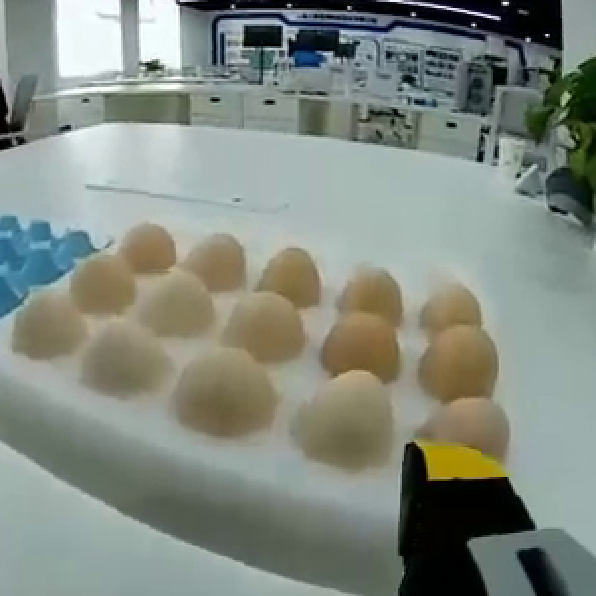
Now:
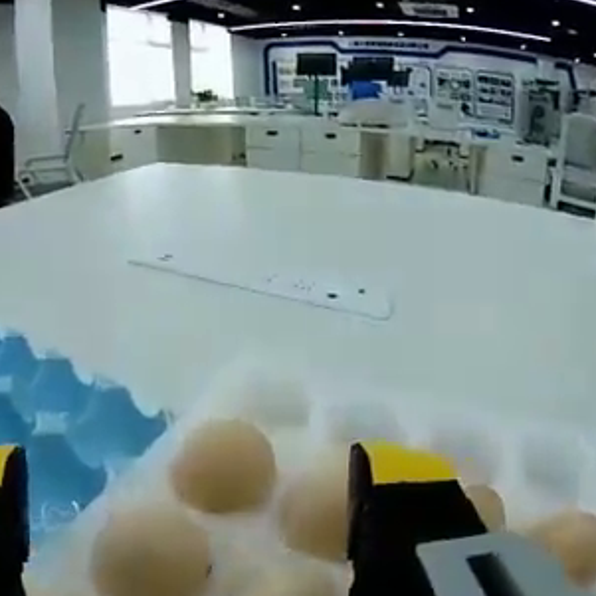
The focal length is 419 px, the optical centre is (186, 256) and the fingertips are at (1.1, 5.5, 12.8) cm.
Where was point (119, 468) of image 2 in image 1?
[83, 259]
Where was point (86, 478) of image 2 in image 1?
[62, 271]
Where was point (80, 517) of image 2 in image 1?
[58, 281]
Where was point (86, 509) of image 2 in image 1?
[63, 275]
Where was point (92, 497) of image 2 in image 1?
[66, 278]
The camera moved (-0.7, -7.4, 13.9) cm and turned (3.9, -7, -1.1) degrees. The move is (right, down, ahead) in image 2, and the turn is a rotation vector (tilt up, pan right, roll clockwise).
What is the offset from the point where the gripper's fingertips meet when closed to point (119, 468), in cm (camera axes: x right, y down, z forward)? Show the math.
In image 1: (83, 259)
Lens distortion: too large to triangulate
Depth by eye ≈ 17.2 cm
Right of the camera ≈ -3.1 cm
Down from the camera ≈ 9.7 cm
Offset = (right, down, depth) − fingertips = (-3.1, 9.7, 17.2) − (1.1, 5.5, 12.8) = (-4.2, 4.2, 4.4) cm
Between the fingers? no
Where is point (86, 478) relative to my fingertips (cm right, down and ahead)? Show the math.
In image 1: (62, 271)
Lens distortion: too large to triangulate
Depth by eye ≈ 17.6 cm
Right of the camera ≈ -4.8 cm
Down from the camera ≈ 10.6 cm
Offset = (right, down, depth) − fingertips = (-4.8, 10.6, 17.6) − (1.1, 5.5, 12.8) = (-5.9, 5.1, 4.8) cm
Between the fingers? no
